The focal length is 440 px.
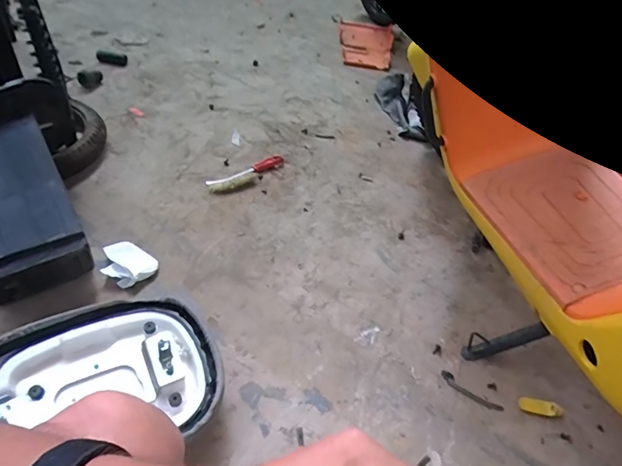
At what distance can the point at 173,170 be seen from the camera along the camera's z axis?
1.12 metres

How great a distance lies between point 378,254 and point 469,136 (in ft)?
1.03

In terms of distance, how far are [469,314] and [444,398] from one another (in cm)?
20.5

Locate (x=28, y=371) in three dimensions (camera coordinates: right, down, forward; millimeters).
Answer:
(-421, 206, 661)

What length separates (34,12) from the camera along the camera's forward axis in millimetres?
845

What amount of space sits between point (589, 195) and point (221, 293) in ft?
2.31

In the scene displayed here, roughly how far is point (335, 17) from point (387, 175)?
1.01 m

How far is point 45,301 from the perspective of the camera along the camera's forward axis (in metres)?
0.80

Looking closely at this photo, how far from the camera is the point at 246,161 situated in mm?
1186

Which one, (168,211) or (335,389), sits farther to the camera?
(168,211)

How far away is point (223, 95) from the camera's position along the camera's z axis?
4.469 ft

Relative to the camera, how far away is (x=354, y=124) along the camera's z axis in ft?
4.56

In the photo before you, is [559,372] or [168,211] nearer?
[559,372]

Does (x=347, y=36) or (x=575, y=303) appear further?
(x=347, y=36)

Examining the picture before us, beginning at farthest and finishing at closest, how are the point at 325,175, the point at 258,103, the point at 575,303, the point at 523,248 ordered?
the point at 258,103, the point at 325,175, the point at 523,248, the point at 575,303

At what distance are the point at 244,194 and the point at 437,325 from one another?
53.9 centimetres

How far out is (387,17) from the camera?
188.4cm

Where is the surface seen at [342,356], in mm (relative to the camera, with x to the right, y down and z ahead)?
(59, 231, 832)

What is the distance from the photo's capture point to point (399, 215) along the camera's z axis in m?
1.11

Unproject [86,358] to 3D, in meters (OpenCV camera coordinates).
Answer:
(-0.354, 0.198, 0.702)

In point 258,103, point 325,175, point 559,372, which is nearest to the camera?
point 559,372

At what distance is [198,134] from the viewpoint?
1220 millimetres

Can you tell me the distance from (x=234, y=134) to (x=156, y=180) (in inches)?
10.86
